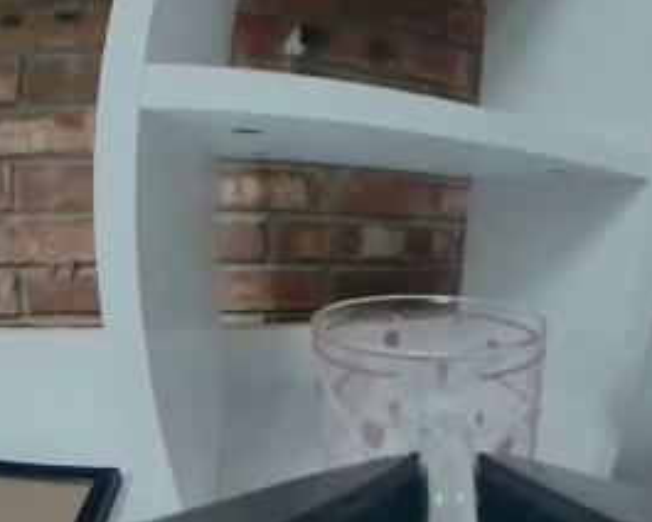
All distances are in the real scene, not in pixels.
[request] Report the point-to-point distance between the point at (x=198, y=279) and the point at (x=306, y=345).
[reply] 0.177 m
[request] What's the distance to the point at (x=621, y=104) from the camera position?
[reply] 0.184 m
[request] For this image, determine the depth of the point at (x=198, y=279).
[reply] 0.258 m
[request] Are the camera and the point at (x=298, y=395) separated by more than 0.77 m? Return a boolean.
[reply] false
